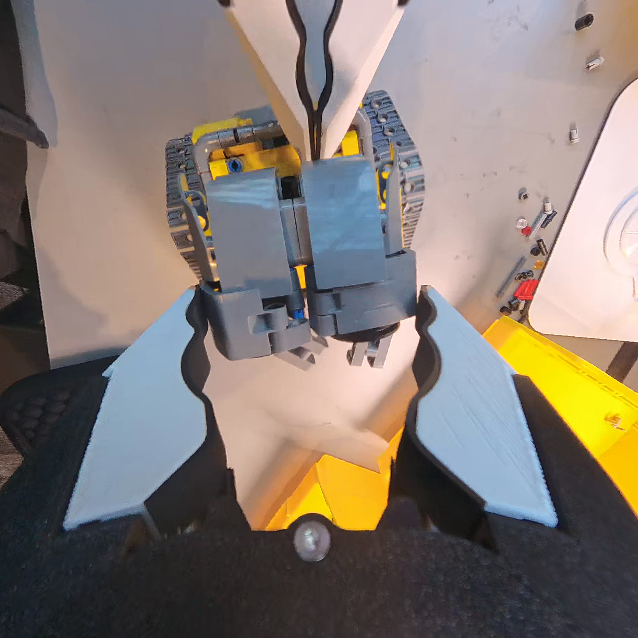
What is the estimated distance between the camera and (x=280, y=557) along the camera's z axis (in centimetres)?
5.0

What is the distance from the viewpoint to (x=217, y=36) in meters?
0.234

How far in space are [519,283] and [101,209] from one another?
37.8cm

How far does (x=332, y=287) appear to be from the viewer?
0.119m

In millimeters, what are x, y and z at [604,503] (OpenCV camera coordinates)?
(50, 32, 61)

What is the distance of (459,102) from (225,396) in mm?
336

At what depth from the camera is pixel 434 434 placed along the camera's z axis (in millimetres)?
73

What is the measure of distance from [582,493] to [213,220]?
0.117 metres

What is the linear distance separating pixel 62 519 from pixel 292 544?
40 mm

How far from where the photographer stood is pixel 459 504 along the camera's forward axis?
0.064m

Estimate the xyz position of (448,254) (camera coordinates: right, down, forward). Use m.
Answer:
(0.120, -0.060, 0.317)

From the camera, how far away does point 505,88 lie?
0.263 metres

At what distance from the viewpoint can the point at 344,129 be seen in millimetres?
148

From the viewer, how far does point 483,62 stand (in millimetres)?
255

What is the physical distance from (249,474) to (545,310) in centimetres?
37.1

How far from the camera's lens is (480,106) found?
267 mm

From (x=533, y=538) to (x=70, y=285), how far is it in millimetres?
353

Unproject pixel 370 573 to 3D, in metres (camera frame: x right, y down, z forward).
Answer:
(0.007, 0.036, 0.048)
